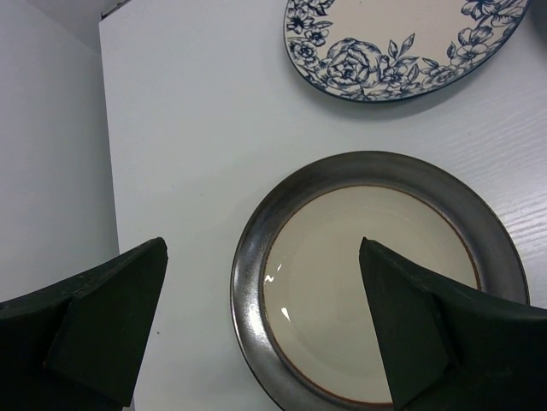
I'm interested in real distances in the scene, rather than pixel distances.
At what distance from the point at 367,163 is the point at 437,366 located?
0.699 feet

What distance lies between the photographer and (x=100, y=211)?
1.597 feet

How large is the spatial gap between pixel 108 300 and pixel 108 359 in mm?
18

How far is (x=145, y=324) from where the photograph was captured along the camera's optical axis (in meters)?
0.126

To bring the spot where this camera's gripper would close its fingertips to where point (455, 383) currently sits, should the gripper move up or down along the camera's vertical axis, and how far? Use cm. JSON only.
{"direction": "down", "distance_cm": 2.0}

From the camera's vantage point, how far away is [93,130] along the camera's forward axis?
0.520m

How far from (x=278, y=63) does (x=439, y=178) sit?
217mm

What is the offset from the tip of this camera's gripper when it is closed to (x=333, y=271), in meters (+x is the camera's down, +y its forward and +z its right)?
(0.037, 0.135, 0.055)

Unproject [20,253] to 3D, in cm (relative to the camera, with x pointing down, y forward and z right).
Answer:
(5.4, 37.4, -28.9)

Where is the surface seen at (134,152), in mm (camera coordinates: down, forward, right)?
(-68, 426, -182)

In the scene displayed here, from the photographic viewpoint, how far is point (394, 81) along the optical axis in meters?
0.302

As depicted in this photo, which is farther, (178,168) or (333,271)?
(178,168)

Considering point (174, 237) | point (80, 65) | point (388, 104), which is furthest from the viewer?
point (80, 65)

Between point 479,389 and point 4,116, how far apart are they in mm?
526

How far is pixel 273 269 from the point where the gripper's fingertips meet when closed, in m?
0.155

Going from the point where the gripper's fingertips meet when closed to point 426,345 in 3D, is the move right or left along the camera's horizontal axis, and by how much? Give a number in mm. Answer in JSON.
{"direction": "right", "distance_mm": 45}

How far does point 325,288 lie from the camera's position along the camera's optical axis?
28.3cm

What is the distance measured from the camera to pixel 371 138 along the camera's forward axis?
307 millimetres

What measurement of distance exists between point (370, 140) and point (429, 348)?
24.8 centimetres

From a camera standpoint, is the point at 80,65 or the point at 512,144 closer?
the point at 512,144

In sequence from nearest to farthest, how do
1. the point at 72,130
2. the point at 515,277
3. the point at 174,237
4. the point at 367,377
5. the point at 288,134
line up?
1. the point at 515,277
2. the point at 367,377
3. the point at 288,134
4. the point at 174,237
5. the point at 72,130

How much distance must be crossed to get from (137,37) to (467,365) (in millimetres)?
554

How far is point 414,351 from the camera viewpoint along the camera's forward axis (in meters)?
0.092

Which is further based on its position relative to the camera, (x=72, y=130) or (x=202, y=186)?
(x=72, y=130)

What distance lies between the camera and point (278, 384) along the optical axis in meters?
0.262

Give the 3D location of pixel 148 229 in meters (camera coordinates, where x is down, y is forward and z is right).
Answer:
(0.027, 0.386, -0.149)

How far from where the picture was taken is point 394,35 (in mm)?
317
